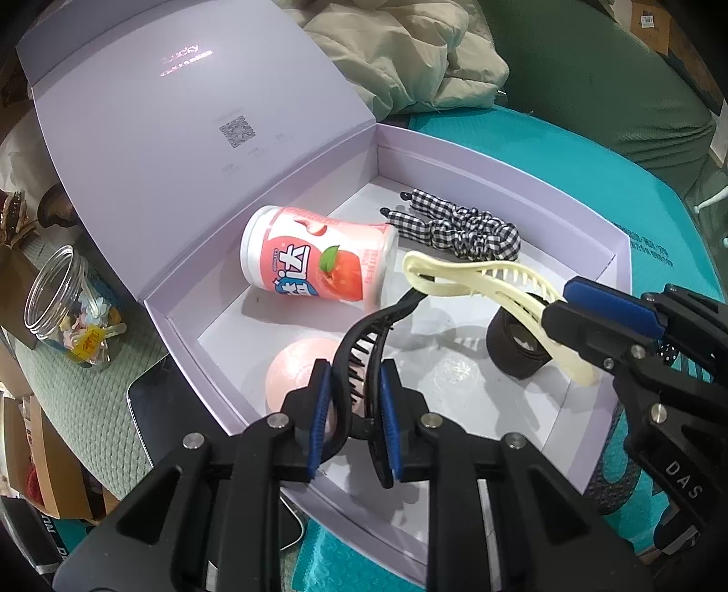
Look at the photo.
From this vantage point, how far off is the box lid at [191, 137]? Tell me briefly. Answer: The camera is separated from the box lid at [191, 137] by 5 inches.
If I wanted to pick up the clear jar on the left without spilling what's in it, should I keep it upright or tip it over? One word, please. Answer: Upright
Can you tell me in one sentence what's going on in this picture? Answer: Black gripper jaws hold a black hair claw and a pale yellow one over an open lavender box containing a peach-printed container, a checked hair tie and a few other small items.
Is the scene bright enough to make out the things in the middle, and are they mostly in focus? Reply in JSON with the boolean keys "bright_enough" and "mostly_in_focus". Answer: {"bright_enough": true, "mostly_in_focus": true}
